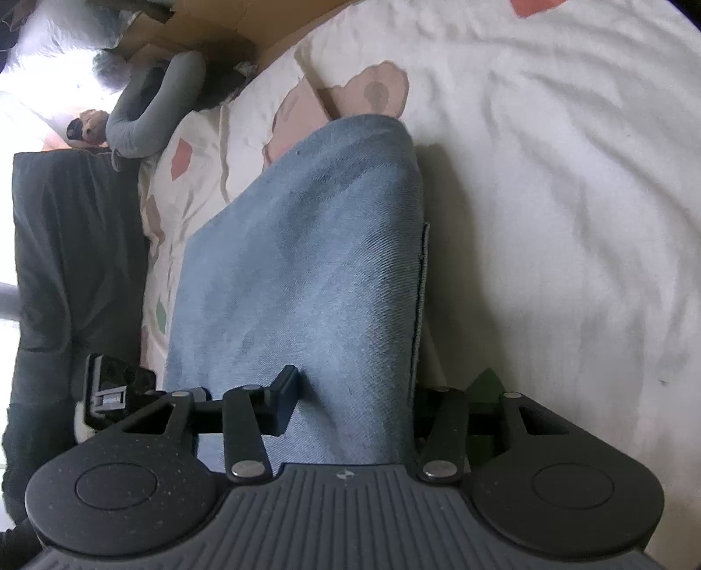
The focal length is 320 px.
[request] I'd like to know the distance between the bed at (x=570, y=197) and the dark cloth at (x=75, y=263).
[reply] 0.885m
[request] Need depth of the bed at (x=570, y=197) from the camera.
[reply] 0.114m
[request] camera distance: the grey curved cushion at (x=149, y=110) less than the dark cloth at (x=75, y=263)? Yes or no?
[reply] yes
